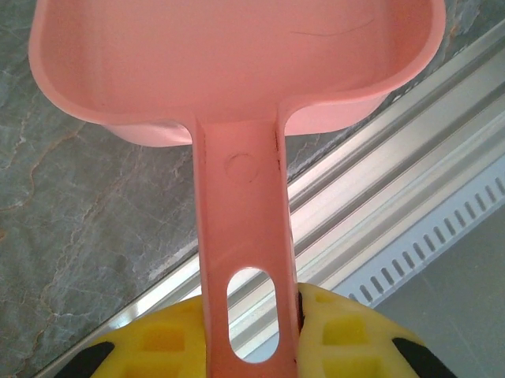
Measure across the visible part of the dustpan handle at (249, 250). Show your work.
Real size ≈ 2.4 cm
Opposite edges: (200, 254), (292, 248)
Size in the image = sqrt((292 - 200)^2 + (254 - 248)^2) = 92 px
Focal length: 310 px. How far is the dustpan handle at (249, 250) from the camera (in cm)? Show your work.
Depth = focal length * real size / size in the image = 310 * 2.4 / 92 = 8.1 cm
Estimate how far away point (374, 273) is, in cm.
24.9
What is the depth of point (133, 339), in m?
0.065
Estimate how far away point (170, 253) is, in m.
0.215
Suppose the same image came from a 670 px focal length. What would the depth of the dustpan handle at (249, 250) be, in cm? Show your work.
Depth = focal length * real size / size in the image = 670 * 2.4 / 92 = 17.5 cm
